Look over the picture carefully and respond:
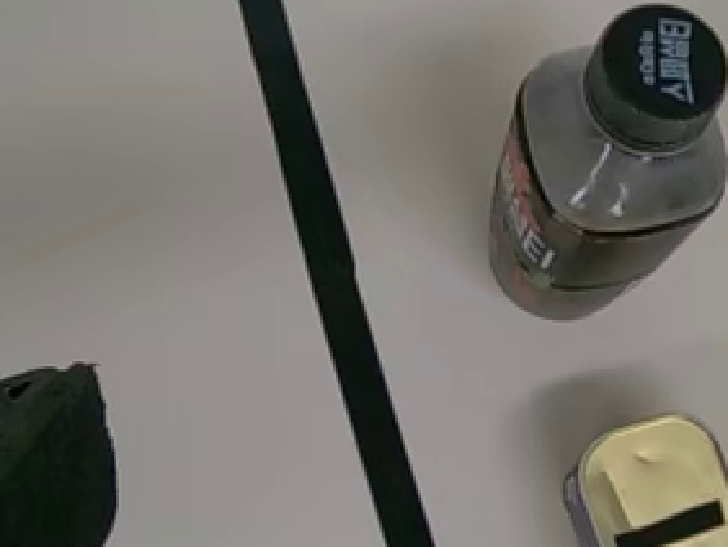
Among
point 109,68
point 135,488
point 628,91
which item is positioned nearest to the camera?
point 628,91

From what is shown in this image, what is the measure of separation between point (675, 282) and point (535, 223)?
4.94 inches

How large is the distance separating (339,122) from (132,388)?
0.471ft

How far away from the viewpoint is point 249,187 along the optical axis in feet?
1.471

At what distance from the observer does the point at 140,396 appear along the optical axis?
1.376 feet

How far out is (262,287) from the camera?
1.425ft

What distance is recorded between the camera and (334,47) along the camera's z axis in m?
0.471

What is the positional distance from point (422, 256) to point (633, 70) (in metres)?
0.172

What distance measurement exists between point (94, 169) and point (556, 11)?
220 mm

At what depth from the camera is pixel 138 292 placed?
43.3 cm

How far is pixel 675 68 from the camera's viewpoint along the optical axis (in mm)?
283

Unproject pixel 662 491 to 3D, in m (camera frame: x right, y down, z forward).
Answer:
(0.110, 0.081, 0.361)

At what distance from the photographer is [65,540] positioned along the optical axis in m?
0.110

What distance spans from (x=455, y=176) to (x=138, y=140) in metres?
0.136

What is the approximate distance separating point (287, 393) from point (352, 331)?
0.120ft

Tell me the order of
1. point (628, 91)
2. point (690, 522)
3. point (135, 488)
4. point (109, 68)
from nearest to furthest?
1. point (628, 91)
2. point (690, 522)
3. point (135, 488)
4. point (109, 68)

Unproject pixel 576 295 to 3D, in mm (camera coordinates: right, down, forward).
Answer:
(82, 8, 384)

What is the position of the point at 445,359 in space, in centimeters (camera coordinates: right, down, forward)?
(3.5, 3.6, 42.4)

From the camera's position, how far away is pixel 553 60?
0.329 m

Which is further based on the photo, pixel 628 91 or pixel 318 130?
pixel 318 130

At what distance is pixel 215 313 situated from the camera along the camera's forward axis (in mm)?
430

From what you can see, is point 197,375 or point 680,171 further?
point 197,375

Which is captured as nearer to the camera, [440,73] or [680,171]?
[680,171]
